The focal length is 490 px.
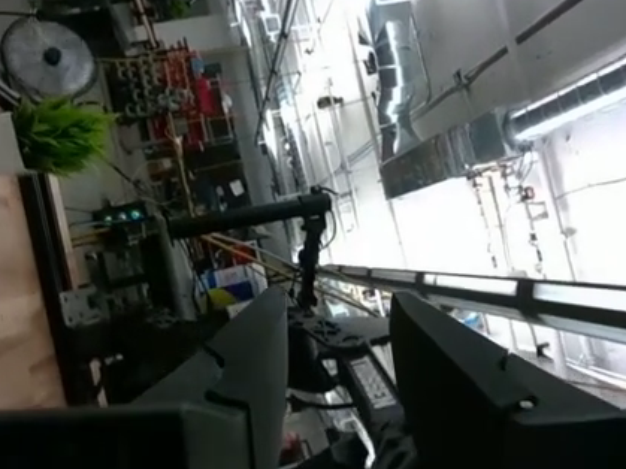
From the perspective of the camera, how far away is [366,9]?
10.750 feet

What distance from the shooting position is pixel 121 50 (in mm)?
3607

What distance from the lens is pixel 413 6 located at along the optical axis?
3205mm

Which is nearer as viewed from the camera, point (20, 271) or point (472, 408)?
point (472, 408)

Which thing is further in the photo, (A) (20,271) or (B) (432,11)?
(B) (432,11)

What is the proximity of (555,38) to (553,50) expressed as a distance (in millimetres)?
52

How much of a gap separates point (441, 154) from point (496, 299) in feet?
3.316

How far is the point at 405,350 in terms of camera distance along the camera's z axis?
9.5 centimetres

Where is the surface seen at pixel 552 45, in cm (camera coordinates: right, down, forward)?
(108.3, -85.7, 219.0)

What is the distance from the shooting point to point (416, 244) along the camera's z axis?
13.650ft

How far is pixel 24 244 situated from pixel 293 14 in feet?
14.208

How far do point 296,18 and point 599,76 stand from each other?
3.312m

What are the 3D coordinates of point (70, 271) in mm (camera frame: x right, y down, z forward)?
(-397, 60, 782)

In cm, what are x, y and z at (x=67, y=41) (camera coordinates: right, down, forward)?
(-151.8, -119.9, 292.0)

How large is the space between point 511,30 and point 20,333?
2536 millimetres

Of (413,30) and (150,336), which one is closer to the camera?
(150,336)

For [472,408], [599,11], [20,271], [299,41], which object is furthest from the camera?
[299,41]

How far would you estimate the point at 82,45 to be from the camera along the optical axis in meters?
2.921

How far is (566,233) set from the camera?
2.599 meters

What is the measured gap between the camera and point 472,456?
0.226 ft

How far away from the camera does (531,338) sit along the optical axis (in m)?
3.363

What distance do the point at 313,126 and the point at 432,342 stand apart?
4.947m

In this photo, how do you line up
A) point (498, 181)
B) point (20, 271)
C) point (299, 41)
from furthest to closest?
1. point (299, 41)
2. point (498, 181)
3. point (20, 271)
